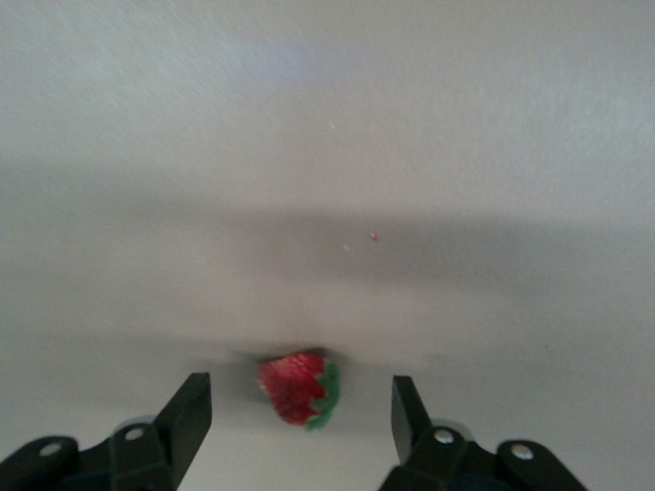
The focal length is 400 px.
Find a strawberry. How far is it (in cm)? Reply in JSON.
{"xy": [299, 383], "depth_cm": 16.7}
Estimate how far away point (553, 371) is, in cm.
18.8
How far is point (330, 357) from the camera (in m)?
0.183
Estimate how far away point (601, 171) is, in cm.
16.7
